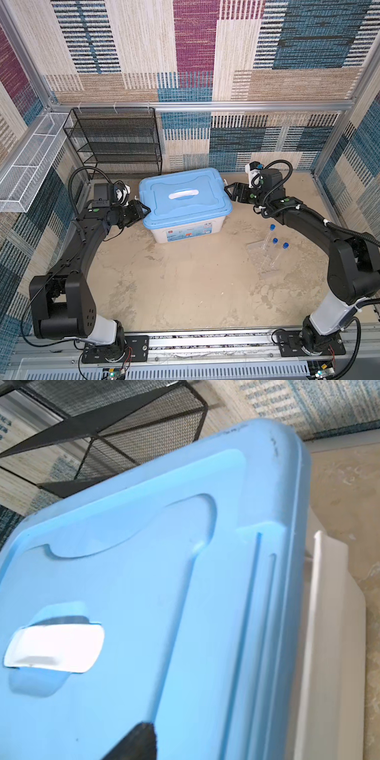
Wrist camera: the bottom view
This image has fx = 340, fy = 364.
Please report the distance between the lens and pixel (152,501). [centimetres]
23.7 cm
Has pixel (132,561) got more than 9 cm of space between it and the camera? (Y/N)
Y
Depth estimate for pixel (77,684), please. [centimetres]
21.5 cm
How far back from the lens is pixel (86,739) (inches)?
7.6 in
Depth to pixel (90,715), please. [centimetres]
19.6 cm
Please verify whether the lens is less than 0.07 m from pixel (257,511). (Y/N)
N
